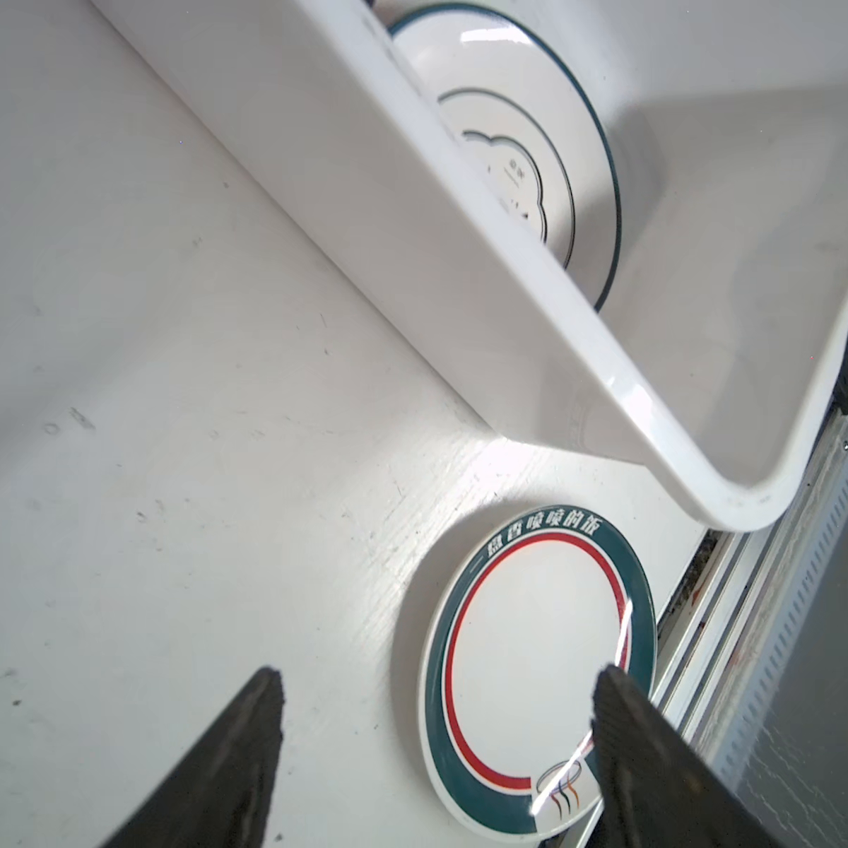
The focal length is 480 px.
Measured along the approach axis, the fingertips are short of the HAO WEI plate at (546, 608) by 0.16 m.
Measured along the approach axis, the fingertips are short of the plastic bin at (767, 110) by 0.30 m.
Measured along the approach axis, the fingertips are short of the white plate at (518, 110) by 0.28 m.
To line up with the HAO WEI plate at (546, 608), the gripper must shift right.
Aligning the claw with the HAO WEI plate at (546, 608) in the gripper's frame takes 0.07 m right and 0.15 m down.
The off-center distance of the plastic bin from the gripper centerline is 0.22 m right.
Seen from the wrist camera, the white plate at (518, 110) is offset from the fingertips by 0.05 m right.
